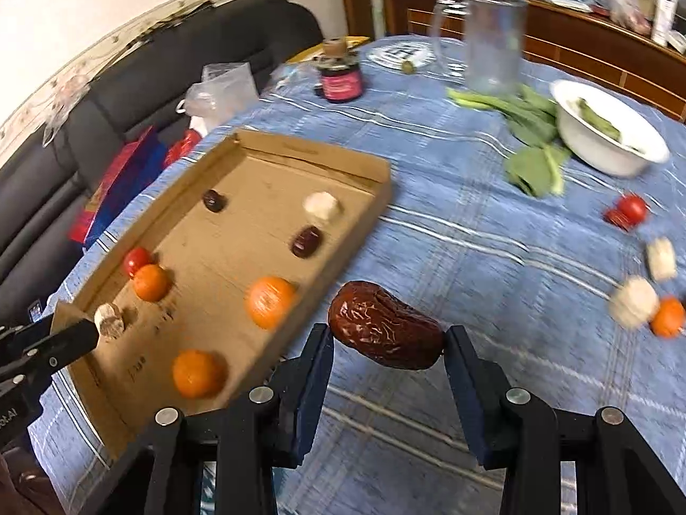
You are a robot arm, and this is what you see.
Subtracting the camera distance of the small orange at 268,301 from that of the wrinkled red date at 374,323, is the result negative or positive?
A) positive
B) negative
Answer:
B) negative
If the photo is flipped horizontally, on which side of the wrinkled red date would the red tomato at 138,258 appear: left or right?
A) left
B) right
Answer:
B) right
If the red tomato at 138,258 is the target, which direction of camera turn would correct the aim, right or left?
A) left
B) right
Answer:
A) left
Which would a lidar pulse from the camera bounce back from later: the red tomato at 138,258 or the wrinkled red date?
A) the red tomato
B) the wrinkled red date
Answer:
A) the red tomato
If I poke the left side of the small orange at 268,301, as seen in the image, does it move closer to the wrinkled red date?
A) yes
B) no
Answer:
A) yes
